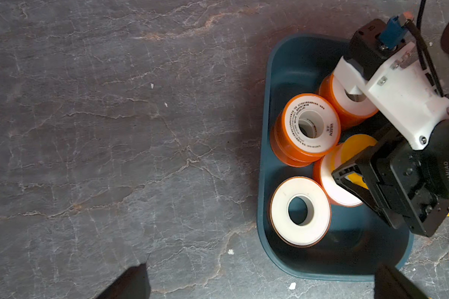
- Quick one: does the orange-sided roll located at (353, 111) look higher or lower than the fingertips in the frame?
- Higher
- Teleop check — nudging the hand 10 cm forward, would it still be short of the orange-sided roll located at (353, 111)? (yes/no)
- Yes
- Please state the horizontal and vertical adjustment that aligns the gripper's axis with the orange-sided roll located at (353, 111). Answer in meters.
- Right 0.110 m and down 0.024 m
